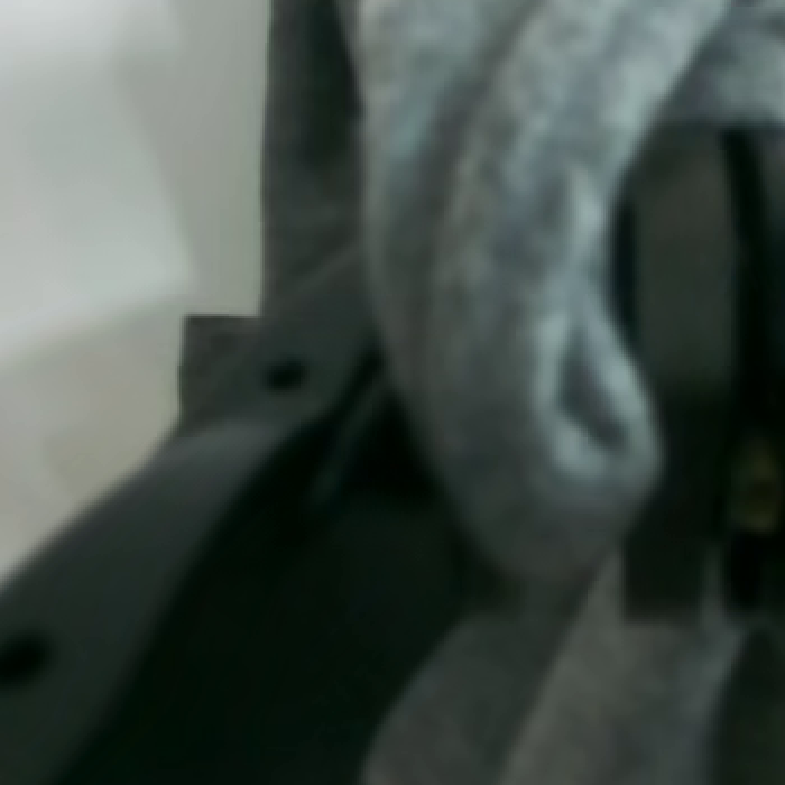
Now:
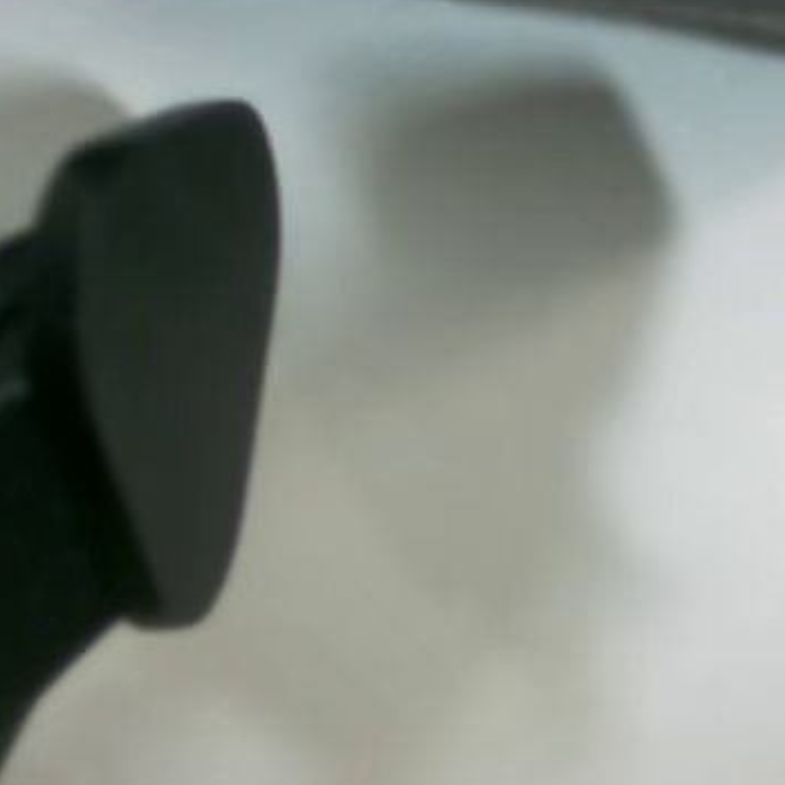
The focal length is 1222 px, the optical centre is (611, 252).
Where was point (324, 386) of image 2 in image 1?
out of view
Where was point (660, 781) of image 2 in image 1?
out of view
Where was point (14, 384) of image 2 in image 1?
on the gripper
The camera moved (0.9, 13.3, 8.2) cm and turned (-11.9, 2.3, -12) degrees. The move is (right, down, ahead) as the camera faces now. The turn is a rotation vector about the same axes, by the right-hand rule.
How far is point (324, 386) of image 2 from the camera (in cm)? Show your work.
Match in image 1: out of view, so can't triangulate
Depth by eye ≈ 14.6 cm
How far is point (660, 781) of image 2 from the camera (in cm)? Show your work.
Match in image 1: out of view, so can't triangulate
Depth by eye ≈ 15.2 cm
